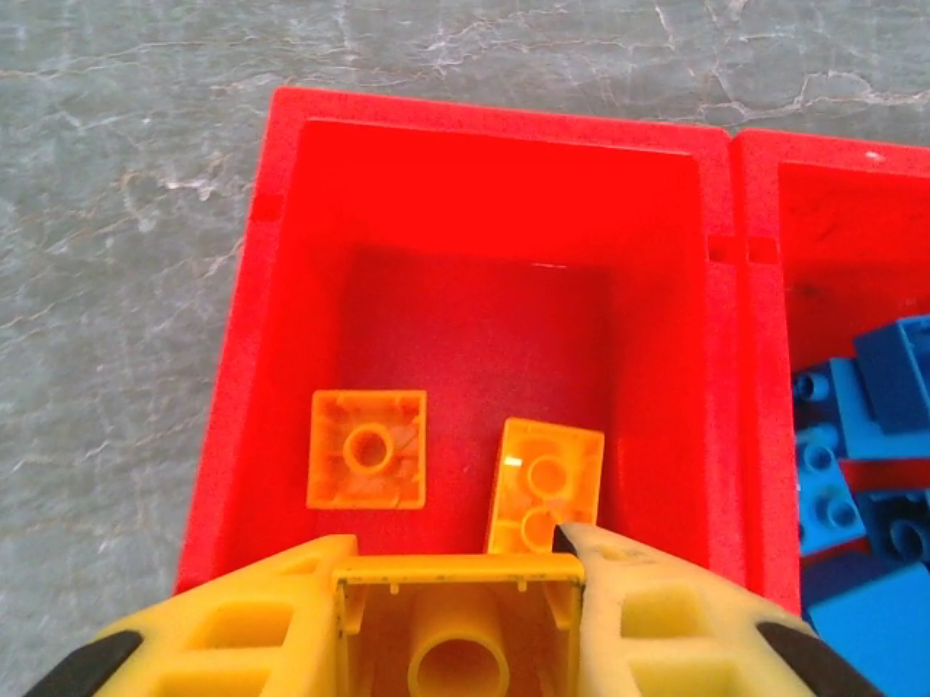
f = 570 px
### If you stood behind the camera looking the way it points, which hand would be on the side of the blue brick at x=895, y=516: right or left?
Right.

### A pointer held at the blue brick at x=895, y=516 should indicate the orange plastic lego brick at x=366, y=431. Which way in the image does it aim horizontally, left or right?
Left.

